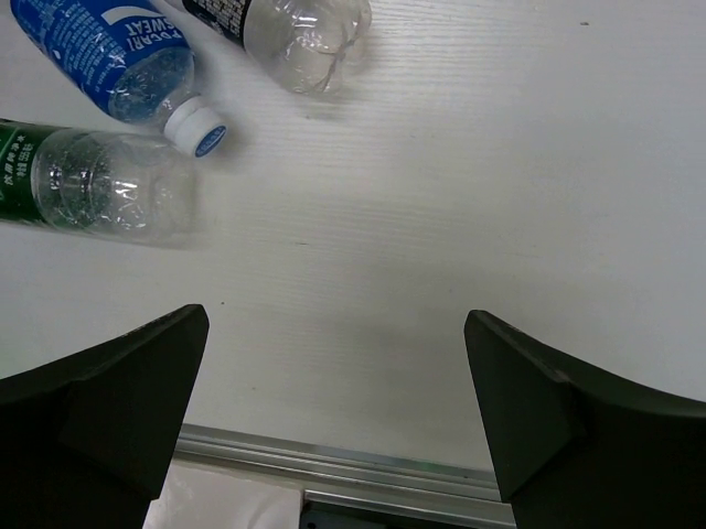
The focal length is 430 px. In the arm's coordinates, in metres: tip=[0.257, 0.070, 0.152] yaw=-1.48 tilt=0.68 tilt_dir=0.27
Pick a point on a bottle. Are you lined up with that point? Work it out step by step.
Bottle: pixel (118, 49)
Going straight down, the gripper lands at: (375, 248)
Offset right in the image ≈ -0.124 m
Offset up in the image ≈ 0.111 m
Image right, in the arm's axes = (cos(yaw), sin(yaw)) = (cos(-1.48), sin(-1.48)) = (0.091, -0.996)
Image up, in the arm's axes = (-sin(yaw), cos(yaw)) = (0.996, 0.091)
Move = offset right × image right + offset up × image up = -0.124 × (0.091, -0.996) + 0.111 × (0.996, 0.091) = (0.099, 0.134) m
Goal = tip + move = (0.257, 0.070) + (0.099, 0.134) = (0.356, 0.204) m
Length of the move = √(0.099² + 0.134²) = 0.167 m
Lined up (within 0.02 m)? 0.167 ≥ 0.02, so no
